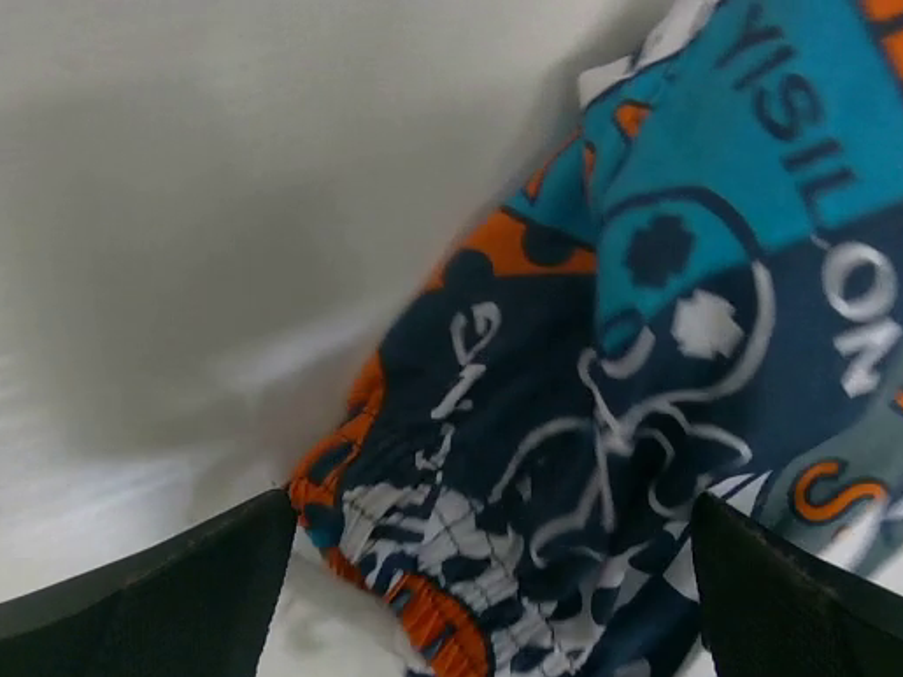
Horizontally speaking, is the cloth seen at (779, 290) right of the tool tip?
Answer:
yes
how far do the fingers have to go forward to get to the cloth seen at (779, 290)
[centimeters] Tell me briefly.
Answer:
About 2.3 centimetres along the axis.
